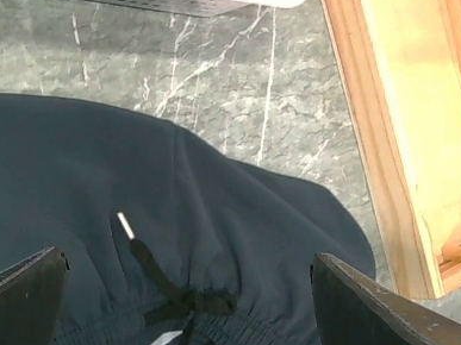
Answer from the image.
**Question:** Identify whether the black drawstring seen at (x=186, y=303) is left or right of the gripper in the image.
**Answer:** left

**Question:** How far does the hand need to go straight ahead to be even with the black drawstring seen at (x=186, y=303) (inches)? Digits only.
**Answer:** 3.2

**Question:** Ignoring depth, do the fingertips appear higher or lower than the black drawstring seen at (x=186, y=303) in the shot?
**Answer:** higher

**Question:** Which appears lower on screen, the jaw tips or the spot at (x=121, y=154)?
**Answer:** the jaw tips

